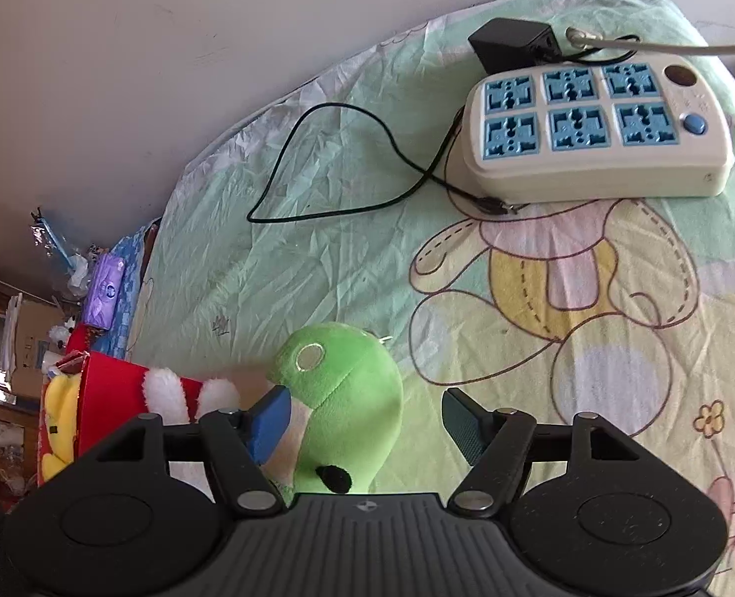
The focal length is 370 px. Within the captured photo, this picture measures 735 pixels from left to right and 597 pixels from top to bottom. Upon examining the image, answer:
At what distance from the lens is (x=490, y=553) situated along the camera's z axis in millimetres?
43

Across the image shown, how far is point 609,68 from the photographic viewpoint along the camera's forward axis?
159mm

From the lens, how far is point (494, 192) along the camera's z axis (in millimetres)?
202

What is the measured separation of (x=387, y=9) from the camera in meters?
0.314

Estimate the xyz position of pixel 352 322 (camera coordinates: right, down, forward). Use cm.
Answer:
(-1.0, 1.7, 25.3)

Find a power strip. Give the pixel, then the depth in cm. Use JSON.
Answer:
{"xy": [597, 134], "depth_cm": 15.6}

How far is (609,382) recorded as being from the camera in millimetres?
149

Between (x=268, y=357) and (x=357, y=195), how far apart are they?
149 mm

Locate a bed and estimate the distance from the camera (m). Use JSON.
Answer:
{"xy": [319, 258], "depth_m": 0.294}

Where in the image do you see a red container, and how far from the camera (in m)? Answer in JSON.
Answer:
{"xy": [105, 402], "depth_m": 0.225}

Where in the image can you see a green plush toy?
(349,402)

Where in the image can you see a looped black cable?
(339, 169)

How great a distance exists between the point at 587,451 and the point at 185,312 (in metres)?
0.426

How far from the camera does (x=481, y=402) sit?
18.5cm

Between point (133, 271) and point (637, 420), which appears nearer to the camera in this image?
point (637, 420)

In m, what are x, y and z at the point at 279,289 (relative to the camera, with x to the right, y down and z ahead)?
(-0.075, -0.008, 0.311)

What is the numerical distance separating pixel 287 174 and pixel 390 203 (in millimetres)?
152

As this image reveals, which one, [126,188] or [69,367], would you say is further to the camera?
[126,188]

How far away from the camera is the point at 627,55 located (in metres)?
0.149

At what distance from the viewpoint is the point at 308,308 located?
0.927ft

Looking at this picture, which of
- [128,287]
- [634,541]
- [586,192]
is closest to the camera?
[634,541]

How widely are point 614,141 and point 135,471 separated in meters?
0.229
